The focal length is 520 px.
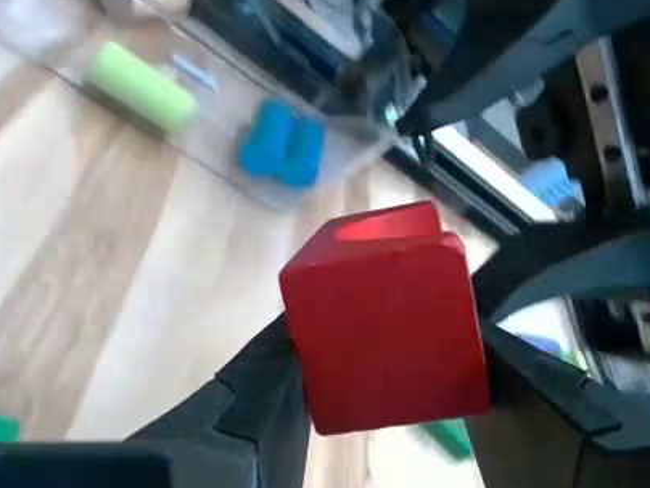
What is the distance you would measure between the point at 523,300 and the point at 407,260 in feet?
0.21

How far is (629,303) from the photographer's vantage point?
0.582 feet

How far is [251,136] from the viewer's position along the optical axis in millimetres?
368

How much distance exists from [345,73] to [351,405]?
17.49 inches

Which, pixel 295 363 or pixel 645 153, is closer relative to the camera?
pixel 295 363

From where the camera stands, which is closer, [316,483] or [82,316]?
[82,316]

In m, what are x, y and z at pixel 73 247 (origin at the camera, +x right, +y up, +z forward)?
(-0.125, -0.002, 0.260)

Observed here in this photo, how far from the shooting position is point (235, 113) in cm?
40.3

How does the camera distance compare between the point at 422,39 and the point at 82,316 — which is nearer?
the point at 82,316

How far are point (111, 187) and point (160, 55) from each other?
0.446ft

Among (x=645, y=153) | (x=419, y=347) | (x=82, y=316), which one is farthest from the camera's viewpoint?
(x=82, y=316)

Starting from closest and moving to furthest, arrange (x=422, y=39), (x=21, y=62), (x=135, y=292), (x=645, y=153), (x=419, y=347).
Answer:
(x=419, y=347) → (x=645, y=153) → (x=135, y=292) → (x=21, y=62) → (x=422, y=39)

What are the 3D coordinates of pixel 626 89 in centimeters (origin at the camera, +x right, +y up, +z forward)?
(9.3, 4.8, 15.8)

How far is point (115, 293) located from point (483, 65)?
0.684 ft

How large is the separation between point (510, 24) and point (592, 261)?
0.07 meters

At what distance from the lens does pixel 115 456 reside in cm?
3.6

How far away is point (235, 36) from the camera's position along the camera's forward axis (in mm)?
446

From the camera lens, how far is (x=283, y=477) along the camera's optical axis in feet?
0.26

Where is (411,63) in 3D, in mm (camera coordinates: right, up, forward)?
(75, 156, 451)

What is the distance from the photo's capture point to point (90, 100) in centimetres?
31.6

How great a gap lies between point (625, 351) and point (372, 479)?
0.563 feet

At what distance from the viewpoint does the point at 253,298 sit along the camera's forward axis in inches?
12.52

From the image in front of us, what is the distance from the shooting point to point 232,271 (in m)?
0.32
